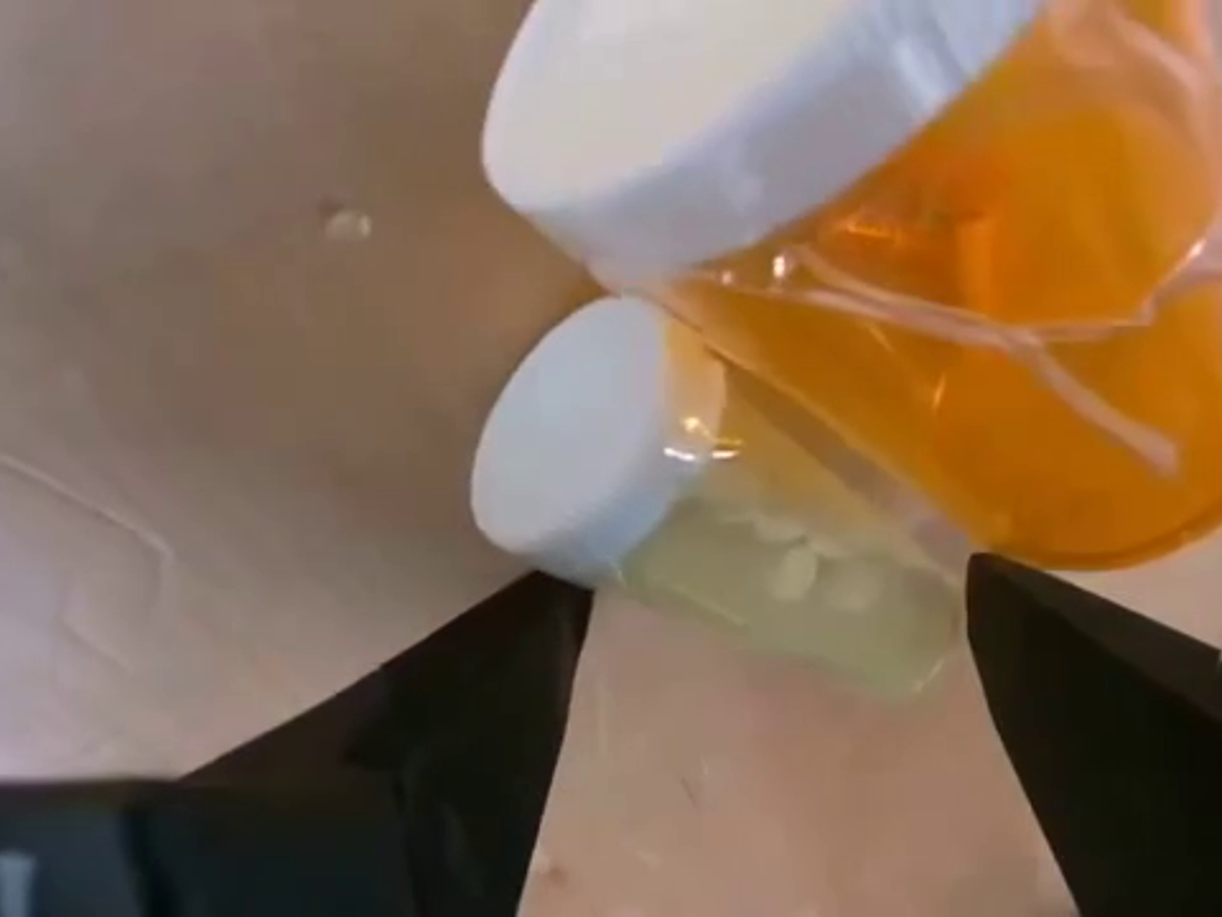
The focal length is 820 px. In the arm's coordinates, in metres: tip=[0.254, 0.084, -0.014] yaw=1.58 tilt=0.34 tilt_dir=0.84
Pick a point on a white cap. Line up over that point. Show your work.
White cap: at (604, 421)
Where the gripper would land: (780, 597)
Offset right in the image ≈ -0.022 m
Offset up in the image ≈ 0.034 m
Image right, in the arm's axes = (cos(yaw), sin(yaw)) = (cos(1.58), sin(1.58)) = (-0.009, 1.000)
Image up, in the arm's axes = (-sin(yaw), cos(yaw)) = (-1.000, -0.009)
Move = offset right × image right + offset up × image up = -0.022 × (-0.009, 1.000) + 0.034 × (-1.000, -0.009) = (-0.034, -0.022) m
New position = tip + move = (0.254, 0.084) + (-0.034, -0.022) = (0.220, 0.062) m
Length of the move = √((-0.034)² + (-0.022)²) = 0.040 m
Already lined up (within 0.02 m)? 0.040 ≥ 0.02, so no
